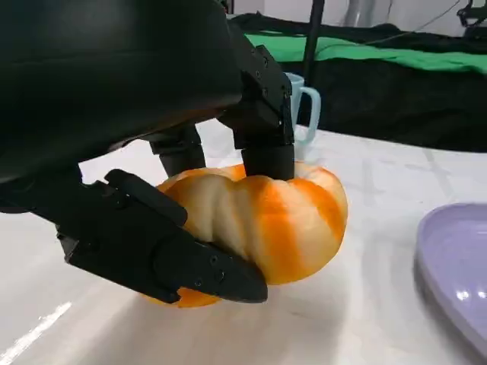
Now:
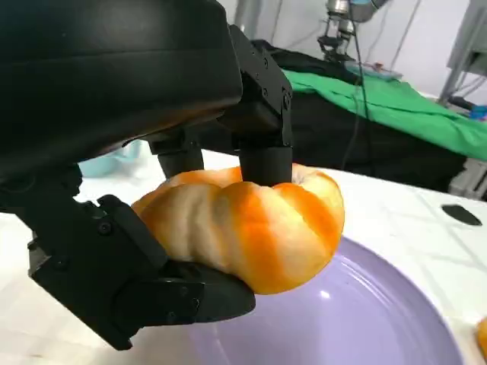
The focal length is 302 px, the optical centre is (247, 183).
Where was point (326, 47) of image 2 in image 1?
[468, 20]
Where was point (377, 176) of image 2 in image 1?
out of view
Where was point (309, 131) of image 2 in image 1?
[462, 116]
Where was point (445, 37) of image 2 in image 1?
out of view
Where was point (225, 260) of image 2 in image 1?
moved
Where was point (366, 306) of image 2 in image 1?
out of view
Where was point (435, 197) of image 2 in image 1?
out of view
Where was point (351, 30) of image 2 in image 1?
out of view
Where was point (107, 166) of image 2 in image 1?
hidden
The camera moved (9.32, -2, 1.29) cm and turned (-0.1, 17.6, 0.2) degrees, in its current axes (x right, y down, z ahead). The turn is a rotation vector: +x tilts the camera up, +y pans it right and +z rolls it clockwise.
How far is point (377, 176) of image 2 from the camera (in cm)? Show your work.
Same point in image 1: out of view, so can't triangulate
Depth by eye ~ 73.5 cm
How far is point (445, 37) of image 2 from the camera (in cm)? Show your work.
Same point in image 1: out of view, so can't triangulate
Depth by eye ~ 167.2 cm
